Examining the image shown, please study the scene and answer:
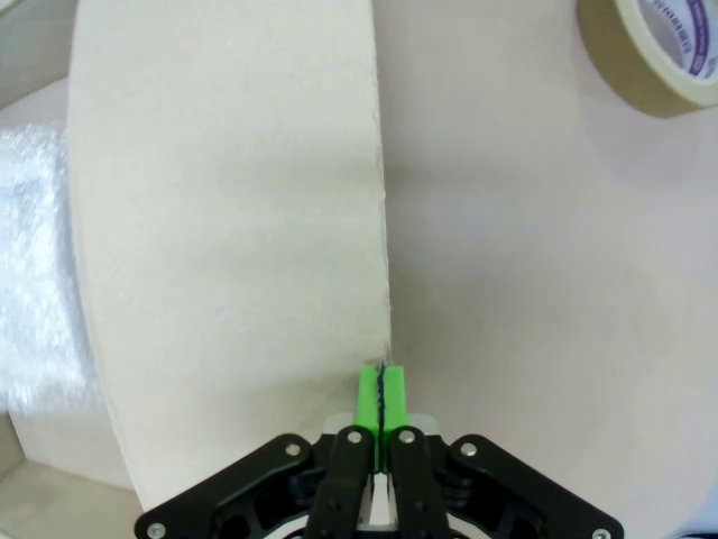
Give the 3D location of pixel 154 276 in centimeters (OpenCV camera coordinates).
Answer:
(-7.5, -0.1, 13.2)

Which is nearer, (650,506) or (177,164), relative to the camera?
(177,164)

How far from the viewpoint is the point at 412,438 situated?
103 millimetres

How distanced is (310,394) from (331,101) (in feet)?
0.35

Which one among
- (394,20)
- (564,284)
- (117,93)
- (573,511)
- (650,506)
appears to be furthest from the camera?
(650,506)

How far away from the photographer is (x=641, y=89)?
0.18 meters

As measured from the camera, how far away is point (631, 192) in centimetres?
21.2

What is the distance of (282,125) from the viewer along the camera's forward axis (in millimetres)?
129

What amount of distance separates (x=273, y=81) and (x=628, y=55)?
194 mm

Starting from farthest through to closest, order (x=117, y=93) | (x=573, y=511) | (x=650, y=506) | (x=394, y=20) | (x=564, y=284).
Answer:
1. (x=650, y=506)
2. (x=564, y=284)
3. (x=394, y=20)
4. (x=117, y=93)
5. (x=573, y=511)

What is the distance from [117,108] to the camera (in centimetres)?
12.0

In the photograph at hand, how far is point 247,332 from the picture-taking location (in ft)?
0.46

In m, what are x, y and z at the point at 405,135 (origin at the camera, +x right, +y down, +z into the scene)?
(0.026, -0.081, 0.215)

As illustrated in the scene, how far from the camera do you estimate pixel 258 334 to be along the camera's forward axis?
14.0cm

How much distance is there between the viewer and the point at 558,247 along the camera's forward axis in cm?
22.2

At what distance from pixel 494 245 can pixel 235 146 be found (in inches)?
6.17

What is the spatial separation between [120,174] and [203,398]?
0.09m

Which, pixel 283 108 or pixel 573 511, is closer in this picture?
pixel 573 511

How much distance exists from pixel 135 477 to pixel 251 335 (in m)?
0.09

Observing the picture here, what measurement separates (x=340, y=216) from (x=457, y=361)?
0.465ft

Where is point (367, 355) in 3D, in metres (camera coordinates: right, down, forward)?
(0.003, 0.028, 0.146)

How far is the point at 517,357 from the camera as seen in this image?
236mm

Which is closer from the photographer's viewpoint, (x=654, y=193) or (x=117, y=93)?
(x=117, y=93)
